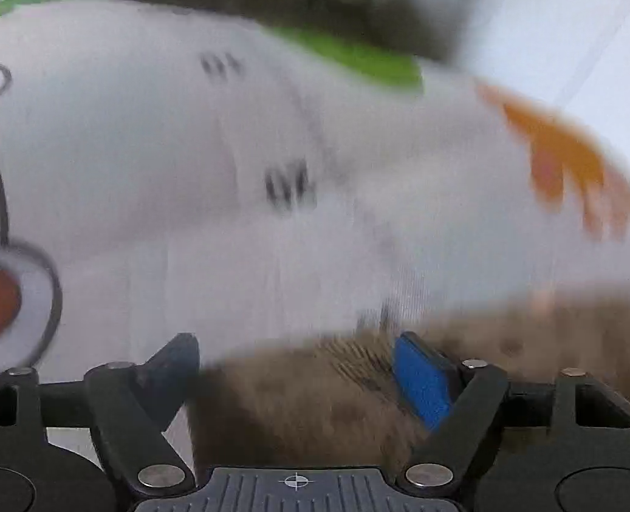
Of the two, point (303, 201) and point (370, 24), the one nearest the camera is point (303, 201).
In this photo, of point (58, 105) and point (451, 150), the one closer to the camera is point (58, 105).
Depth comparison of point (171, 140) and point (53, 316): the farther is point (171, 140).
